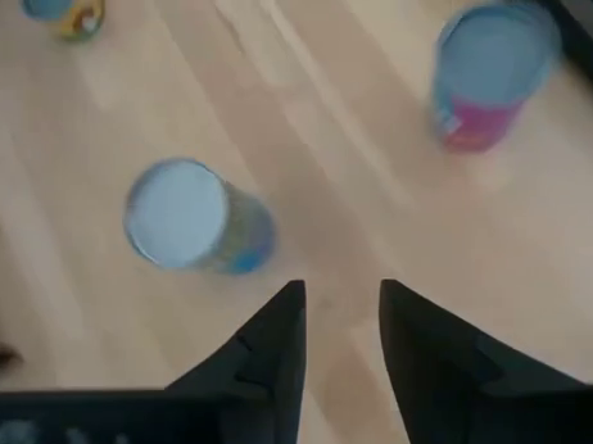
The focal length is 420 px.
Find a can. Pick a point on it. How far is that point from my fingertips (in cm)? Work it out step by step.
Where the fingertips would meet: at (348, 297), depth ≈ 10.9 cm
Can: at (198, 223), depth ≈ 23.9 cm
Ahead = object depth - fingertip depth = 23.9 - 10.9 = 13.0 cm
Right of the fingertips ≈ -7.3 cm
Down from the fingertips ≈ -2.0 cm
Distance = sqrt(ahead^2 + right^2 + down^2) = sqrt(13.0^2 + (-7.3)^2 + (-2.0)^2) = 15.0 cm
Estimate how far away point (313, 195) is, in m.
0.326
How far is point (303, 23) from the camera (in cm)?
34.8
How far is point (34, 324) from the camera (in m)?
0.374
